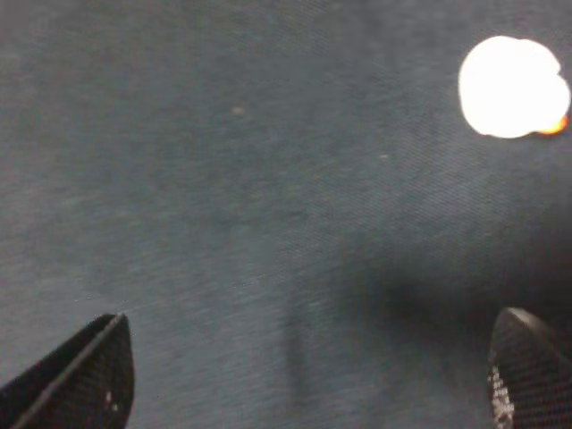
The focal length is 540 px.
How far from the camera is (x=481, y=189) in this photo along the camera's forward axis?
28.8 cm

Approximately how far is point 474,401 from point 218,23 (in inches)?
9.75

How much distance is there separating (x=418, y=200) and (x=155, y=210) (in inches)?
5.59

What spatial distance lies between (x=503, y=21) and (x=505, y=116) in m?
0.048

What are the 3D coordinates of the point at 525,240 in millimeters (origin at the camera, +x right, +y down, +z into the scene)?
(128, 15, 291)

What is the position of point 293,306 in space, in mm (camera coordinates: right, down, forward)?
(5, 52, 301)

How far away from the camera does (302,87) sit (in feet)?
0.935

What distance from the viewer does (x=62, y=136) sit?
294 millimetres

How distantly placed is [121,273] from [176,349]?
5.3cm

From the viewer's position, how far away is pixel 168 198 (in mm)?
296

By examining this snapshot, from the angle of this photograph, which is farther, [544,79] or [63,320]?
[63,320]

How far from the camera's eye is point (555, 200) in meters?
0.288

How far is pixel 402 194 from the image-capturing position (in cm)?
29.0

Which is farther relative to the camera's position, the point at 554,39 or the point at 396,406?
the point at 396,406

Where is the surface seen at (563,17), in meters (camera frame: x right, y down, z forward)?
(0.140, -0.098, 0.275)

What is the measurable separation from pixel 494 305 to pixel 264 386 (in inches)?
5.31

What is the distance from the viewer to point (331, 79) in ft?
0.931

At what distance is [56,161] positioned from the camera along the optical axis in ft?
0.970

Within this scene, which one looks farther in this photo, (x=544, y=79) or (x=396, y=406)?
(x=396, y=406)

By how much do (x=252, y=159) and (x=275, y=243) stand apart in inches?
1.87

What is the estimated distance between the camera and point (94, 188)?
0.297 meters
